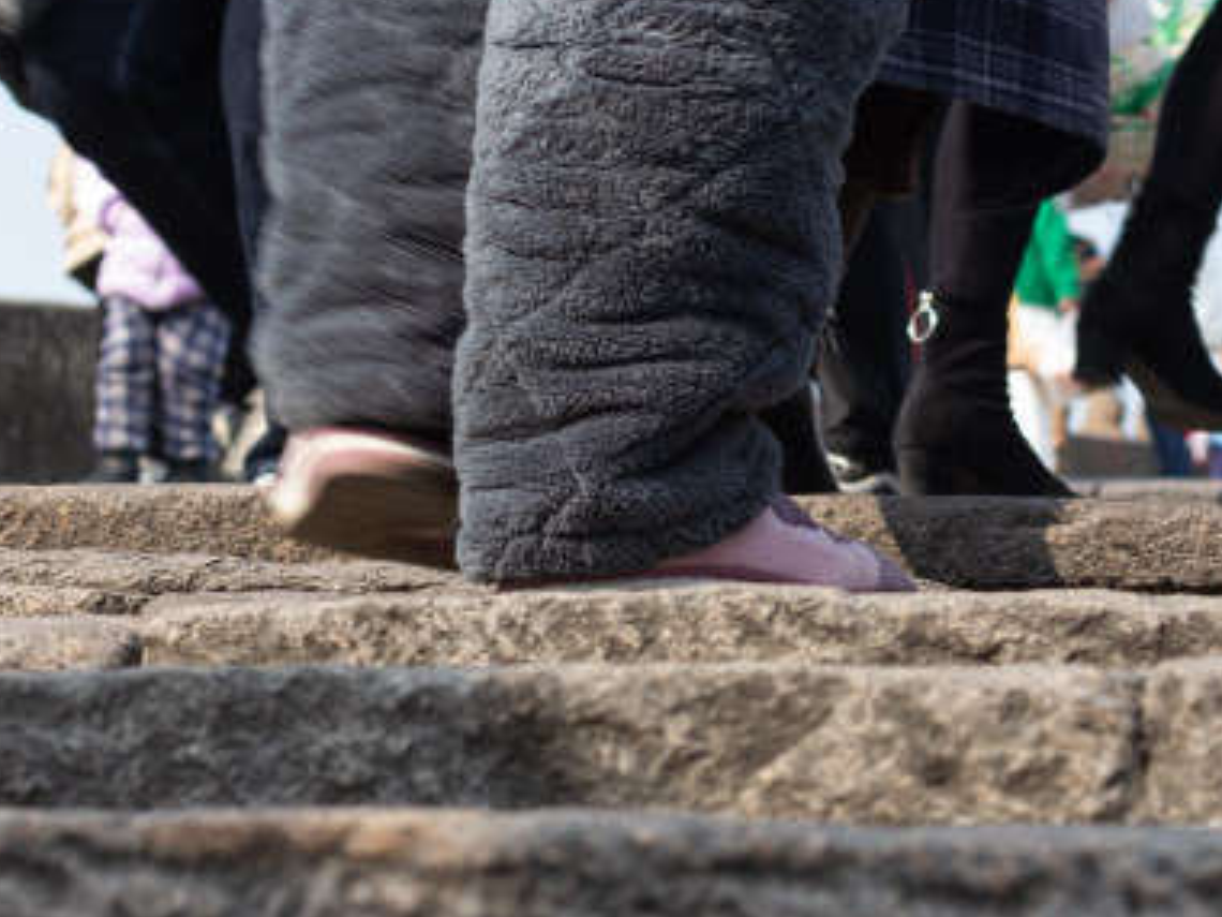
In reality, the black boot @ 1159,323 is 0.3 feet wide.
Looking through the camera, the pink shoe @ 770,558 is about 7.5 feet away.
